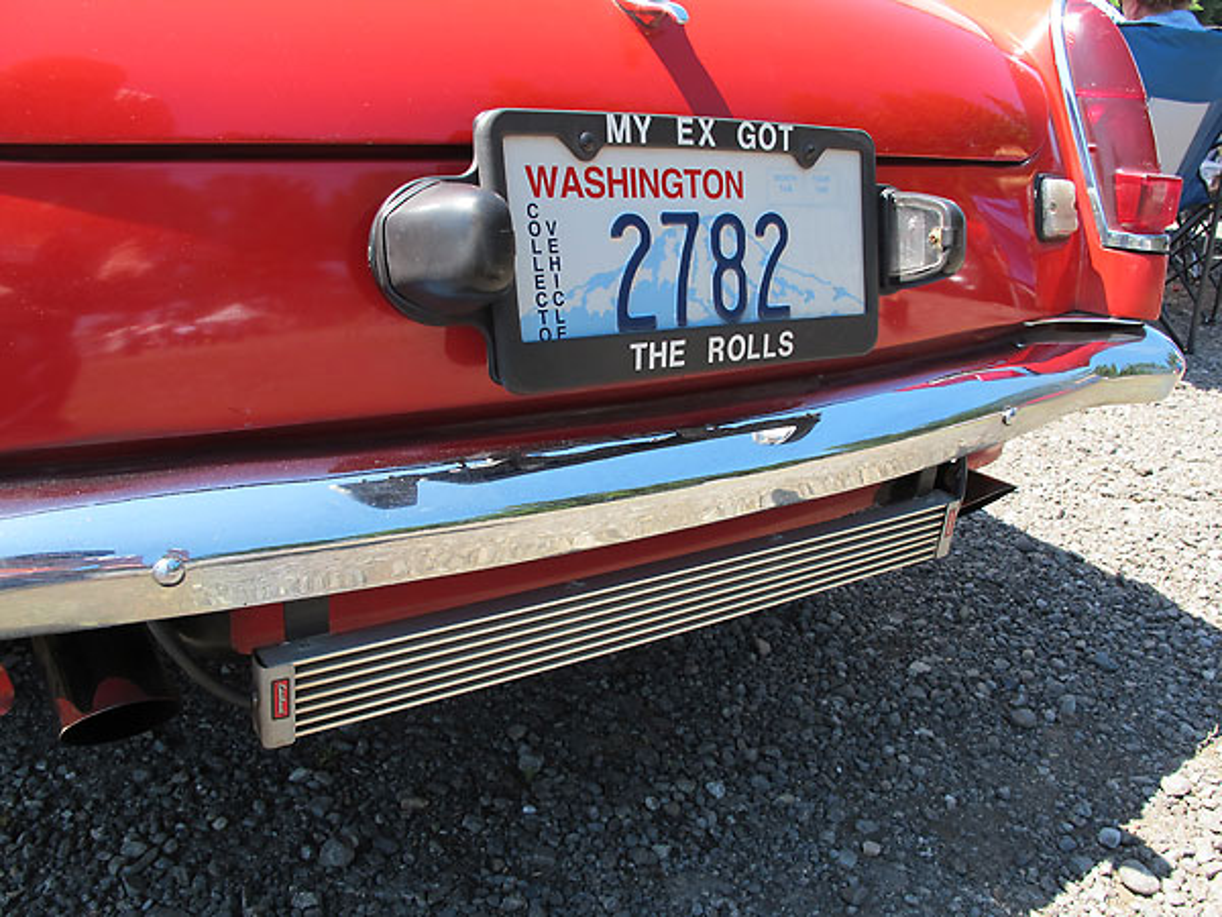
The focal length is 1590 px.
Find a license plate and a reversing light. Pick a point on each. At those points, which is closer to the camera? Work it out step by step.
License plate: pixel (679, 245), depth ≈ 122.7 cm
Reversing light: pixel (919, 239), depth ≈ 136.8 cm
Depths: 122.7 < 136.8
Answer: license plate
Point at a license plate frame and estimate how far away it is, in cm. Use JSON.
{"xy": [687, 339], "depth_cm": 124.9}
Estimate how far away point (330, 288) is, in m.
1.12
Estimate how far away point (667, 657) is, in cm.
173.8
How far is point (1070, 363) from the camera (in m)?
1.48
